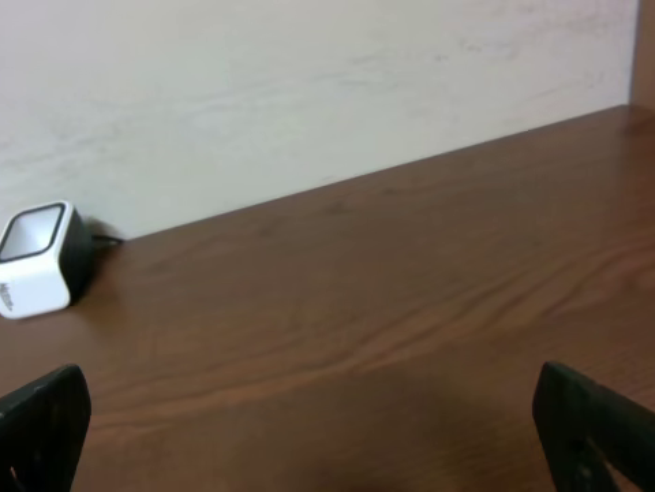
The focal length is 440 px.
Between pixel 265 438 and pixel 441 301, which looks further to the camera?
pixel 441 301

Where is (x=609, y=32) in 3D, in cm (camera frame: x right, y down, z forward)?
(36.5, -27.7, 58.6)

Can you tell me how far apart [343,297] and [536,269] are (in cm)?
16.2

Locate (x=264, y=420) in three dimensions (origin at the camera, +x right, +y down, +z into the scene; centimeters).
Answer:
(-4.3, 11.7, 29.7)

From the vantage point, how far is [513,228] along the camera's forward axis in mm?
429

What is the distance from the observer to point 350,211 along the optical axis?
530 millimetres

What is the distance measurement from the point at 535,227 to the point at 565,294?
9.9cm

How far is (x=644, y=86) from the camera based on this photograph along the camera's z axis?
23.86 inches

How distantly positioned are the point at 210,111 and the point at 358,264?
0.275 m

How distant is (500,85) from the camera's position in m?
0.593

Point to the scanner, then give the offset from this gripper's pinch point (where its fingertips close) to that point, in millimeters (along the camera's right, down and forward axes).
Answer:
(38,260), offset (-300, -19, 355)

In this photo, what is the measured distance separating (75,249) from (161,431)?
298 mm

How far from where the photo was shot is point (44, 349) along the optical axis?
0.420 metres

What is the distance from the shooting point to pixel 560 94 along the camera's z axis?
61.5 cm

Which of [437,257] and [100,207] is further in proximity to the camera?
[100,207]

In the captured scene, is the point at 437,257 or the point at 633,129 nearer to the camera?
the point at 437,257

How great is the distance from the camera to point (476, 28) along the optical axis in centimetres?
55.3

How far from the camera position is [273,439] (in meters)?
0.283
